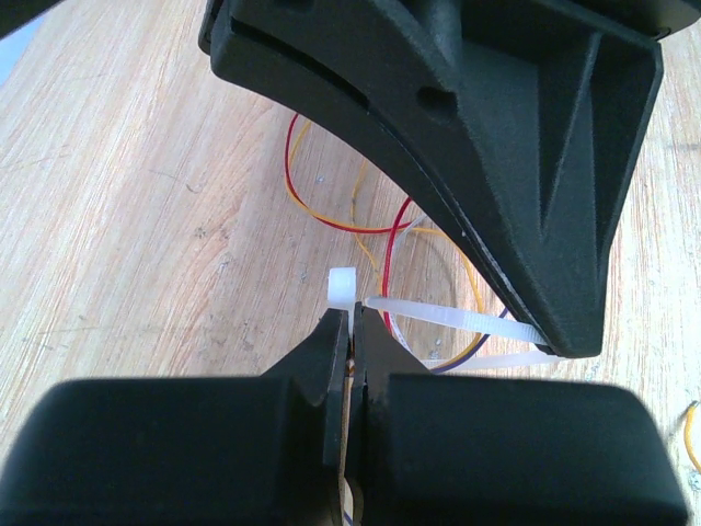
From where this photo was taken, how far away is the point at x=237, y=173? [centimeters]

30.8

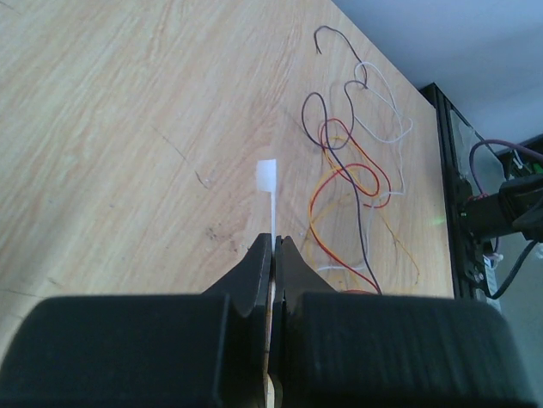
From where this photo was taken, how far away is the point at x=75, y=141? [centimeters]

21.1

